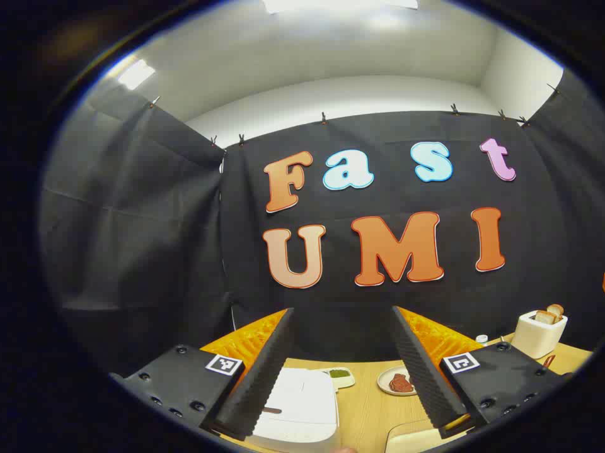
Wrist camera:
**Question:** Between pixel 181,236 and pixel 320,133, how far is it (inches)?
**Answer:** around 36.6in

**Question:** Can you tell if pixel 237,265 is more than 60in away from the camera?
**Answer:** no

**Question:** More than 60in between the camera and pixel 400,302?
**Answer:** no

